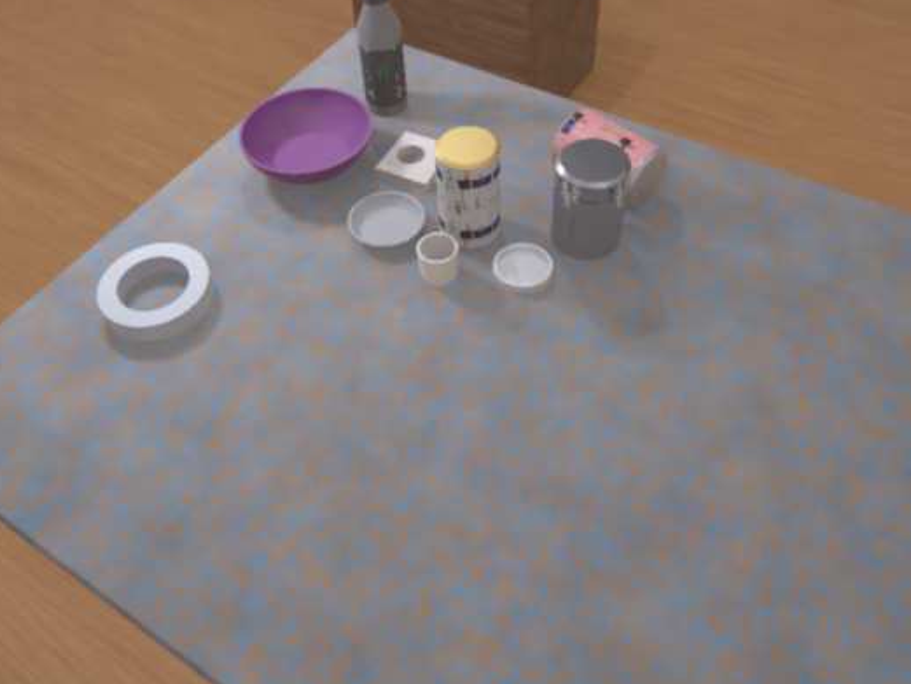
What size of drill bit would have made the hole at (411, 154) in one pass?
Around 34 mm.
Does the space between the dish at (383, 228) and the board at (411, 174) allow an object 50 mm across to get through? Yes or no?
No.
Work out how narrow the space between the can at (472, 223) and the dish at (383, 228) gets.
Around 16 mm.
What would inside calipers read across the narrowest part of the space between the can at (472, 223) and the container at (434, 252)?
Around 16 mm.
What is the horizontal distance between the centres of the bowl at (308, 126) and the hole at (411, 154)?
Around 121 mm.
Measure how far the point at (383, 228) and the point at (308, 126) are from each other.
Around 199 mm.
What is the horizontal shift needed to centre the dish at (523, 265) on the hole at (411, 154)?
Around 216 mm.
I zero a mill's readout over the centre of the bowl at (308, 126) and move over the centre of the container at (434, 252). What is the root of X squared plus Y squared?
Around 242 mm.
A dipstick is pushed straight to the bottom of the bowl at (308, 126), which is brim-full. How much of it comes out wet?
Around 43 mm.
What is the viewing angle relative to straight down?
Around 37 deg.
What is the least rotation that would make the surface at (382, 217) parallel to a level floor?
Around 0 deg.
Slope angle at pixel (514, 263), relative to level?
Around 1 deg.
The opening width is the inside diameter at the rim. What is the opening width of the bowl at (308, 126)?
Around 150 mm.
